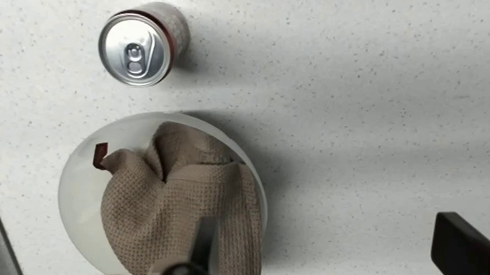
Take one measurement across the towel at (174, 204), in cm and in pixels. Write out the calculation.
Actual span ≈ 16.3 cm
Edges: (101, 201), (260, 209)
Apparent span = sqrt((260 - 101)^2 + (209 - 201)^2) = 159 px
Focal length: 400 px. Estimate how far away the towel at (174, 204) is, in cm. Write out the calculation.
Depth = focal length * actual span / apparent span = 400 * 16.3 / 159 = 41.0 cm
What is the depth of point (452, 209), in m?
0.49
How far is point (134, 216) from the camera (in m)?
0.41
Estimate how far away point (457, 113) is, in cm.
43.1
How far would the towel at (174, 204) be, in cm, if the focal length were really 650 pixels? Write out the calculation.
Depth = focal length * actual span / apparent span = 650 * 16.3 / 159 = 66.6 cm
